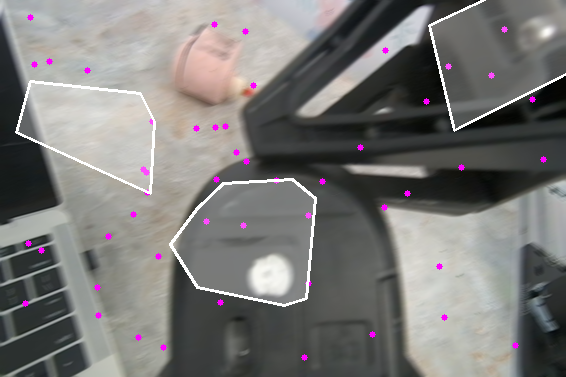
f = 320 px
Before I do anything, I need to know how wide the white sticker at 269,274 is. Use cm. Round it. The white sticker at 269,274 has a width of 1 cm.
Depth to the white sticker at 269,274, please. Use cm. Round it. The white sticker at 269,274 appears at a camera distance of 7 cm.
